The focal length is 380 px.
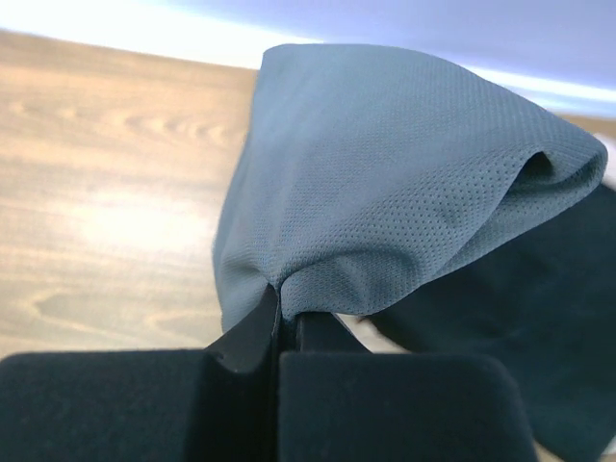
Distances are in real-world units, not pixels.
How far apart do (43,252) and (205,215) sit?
0.486ft

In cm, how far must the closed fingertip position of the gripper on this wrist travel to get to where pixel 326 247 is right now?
3.8

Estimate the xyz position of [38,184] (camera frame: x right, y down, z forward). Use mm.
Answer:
(-240, -43, 329)

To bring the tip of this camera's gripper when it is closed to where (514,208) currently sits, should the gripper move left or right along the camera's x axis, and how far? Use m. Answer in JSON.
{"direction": "right", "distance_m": 0.077}

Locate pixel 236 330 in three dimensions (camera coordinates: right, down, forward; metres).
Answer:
(-0.018, 0.024, 0.091)

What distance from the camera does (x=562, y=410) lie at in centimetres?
27.5

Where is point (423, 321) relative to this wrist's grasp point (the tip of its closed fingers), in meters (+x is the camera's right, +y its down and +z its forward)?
(0.092, 0.048, 0.138)

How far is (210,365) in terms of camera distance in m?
0.04

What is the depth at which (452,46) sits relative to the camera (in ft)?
0.98

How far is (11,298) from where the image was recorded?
33.0cm

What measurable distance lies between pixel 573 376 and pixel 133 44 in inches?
17.49

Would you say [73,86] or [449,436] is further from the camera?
[73,86]

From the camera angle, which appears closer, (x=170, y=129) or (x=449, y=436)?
(x=449, y=436)

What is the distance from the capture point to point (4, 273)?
330 millimetres

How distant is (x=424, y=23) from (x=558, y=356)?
265 millimetres

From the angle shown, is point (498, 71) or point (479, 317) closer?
point (479, 317)

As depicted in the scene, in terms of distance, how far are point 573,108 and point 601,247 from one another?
0.13 m

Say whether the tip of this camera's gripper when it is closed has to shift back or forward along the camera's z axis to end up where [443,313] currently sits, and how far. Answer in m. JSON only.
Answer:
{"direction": "forward", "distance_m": 0.138}

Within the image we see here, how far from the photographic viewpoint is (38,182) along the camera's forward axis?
32.9 centimetres

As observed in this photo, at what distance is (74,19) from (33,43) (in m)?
0.04

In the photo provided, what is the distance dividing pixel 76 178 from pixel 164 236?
0.09 m

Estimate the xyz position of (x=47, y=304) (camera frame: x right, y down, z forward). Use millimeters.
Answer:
(-232, 63, 330)

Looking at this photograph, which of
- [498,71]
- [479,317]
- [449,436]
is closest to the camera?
[449,436]

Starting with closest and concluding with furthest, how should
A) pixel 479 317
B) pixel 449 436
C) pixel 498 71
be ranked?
pixel 449 436 → pixel 479 317 → pixel 498 71

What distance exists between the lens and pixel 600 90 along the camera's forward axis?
0.32 meters

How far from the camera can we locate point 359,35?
0.30 m

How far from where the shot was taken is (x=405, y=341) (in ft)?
0.97
